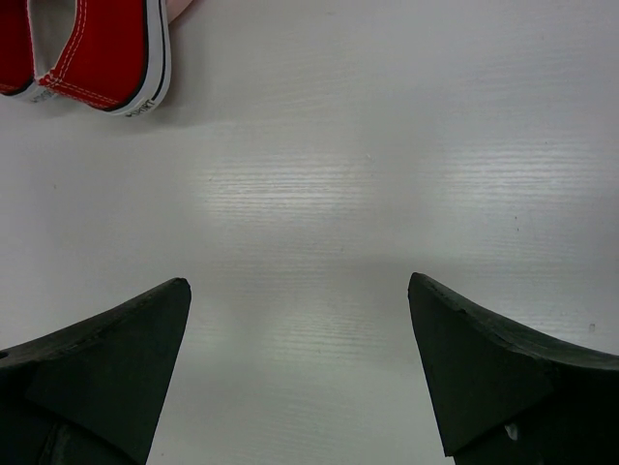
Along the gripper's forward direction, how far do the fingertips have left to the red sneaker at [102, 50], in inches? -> 5.7 in
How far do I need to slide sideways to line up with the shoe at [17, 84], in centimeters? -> Left 20.5 cm
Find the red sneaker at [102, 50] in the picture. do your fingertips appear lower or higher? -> Lower
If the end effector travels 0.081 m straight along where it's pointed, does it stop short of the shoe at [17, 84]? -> Yes
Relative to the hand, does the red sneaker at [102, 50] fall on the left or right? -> Left
